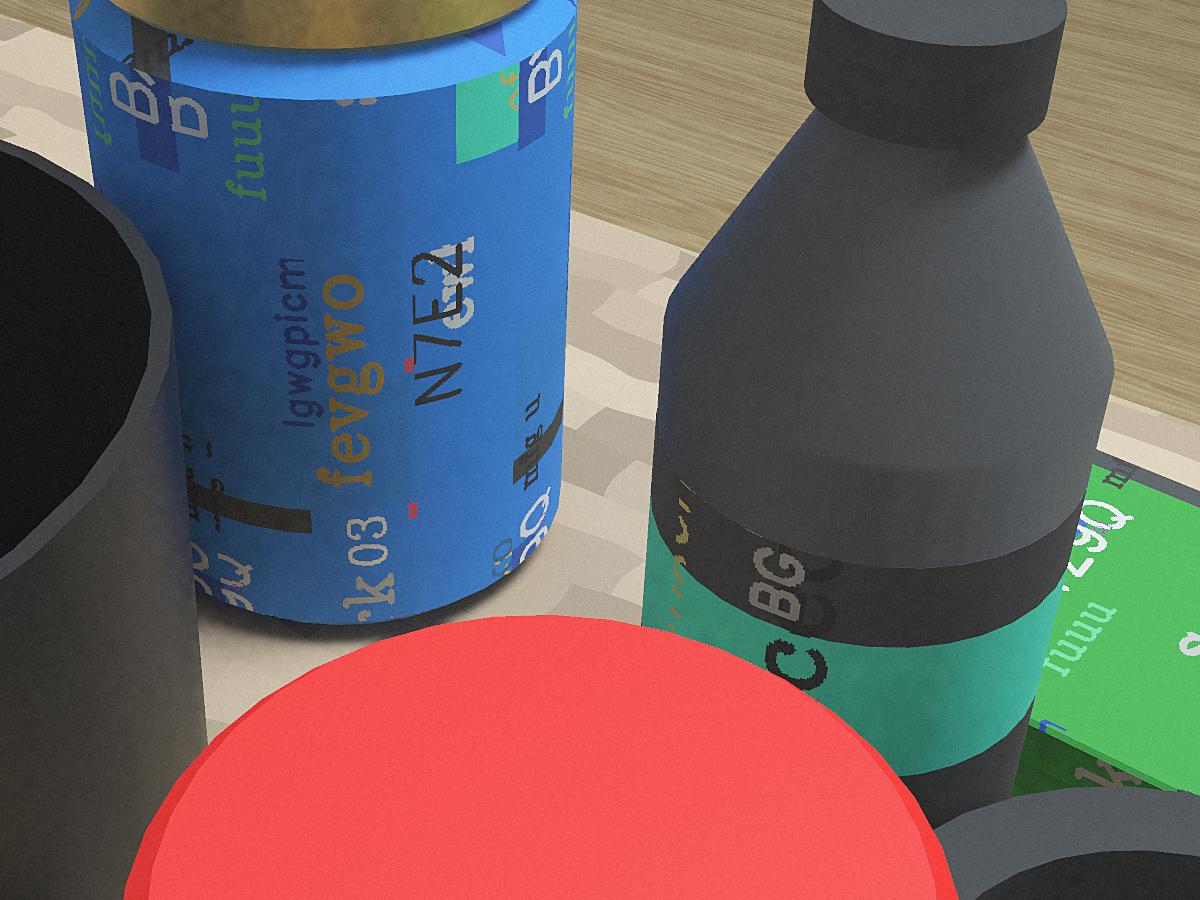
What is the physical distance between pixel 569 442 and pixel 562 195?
0.09 meters

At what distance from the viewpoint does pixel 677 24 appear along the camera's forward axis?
2788mm

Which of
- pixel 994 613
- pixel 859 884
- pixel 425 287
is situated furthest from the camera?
pixel 425 287

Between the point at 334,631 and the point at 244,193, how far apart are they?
98mm

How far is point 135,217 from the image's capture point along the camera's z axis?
315 mm

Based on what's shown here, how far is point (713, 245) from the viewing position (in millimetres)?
246

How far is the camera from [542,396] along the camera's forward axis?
0.35 metres

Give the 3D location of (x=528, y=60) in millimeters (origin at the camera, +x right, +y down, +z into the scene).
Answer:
(-12, -64, 305)

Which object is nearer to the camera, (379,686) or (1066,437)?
(379,686)

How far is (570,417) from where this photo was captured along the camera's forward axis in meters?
0.42

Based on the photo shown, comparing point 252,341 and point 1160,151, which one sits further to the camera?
point 1160,151

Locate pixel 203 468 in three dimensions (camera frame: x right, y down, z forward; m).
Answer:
(-0.073, 0.003, 0.339)

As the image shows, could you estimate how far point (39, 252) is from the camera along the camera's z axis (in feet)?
1.05

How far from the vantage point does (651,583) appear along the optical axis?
0.27m

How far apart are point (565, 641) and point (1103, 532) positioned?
24.0 cm

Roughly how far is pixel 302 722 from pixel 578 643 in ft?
0.07

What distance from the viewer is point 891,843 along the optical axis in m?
0.13
